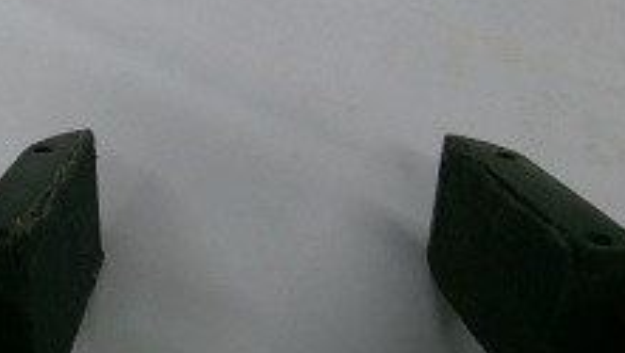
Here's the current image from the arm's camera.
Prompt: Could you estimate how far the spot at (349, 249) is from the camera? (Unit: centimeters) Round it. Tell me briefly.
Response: Roughly 11 centimetres from the viewpoint.

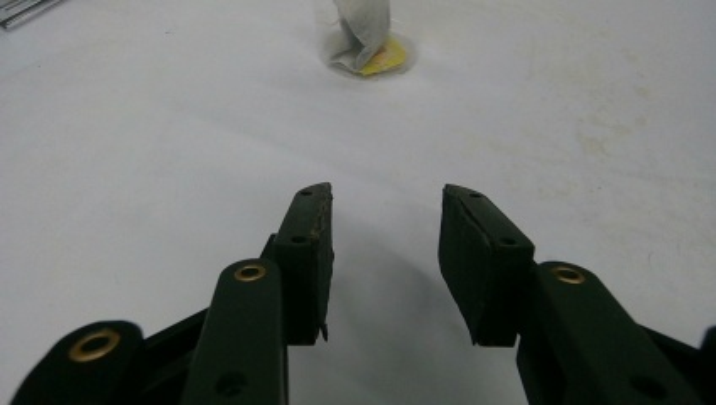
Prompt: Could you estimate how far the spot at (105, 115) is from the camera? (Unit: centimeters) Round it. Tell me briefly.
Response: Roughly 16 centimetres from the viewpoint.

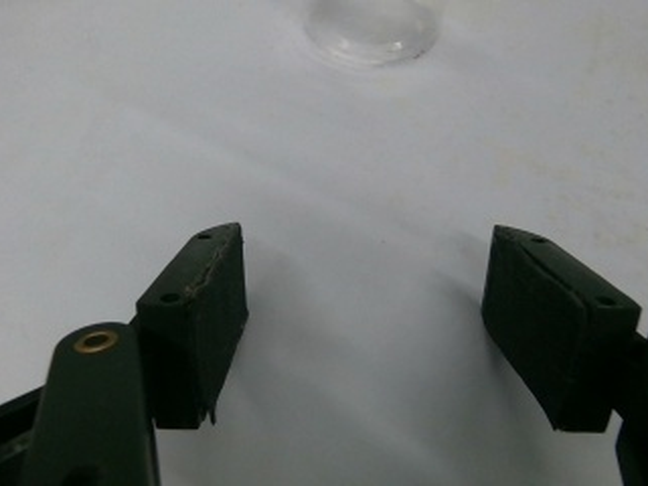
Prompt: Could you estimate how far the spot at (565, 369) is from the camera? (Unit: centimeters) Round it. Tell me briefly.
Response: Roughly 7 centimetres from the viewpoint.

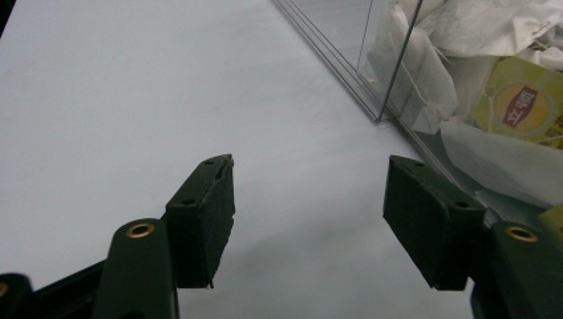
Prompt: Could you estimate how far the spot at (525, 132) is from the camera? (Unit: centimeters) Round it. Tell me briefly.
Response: Roughly 10 centimetres from the viewpoint.

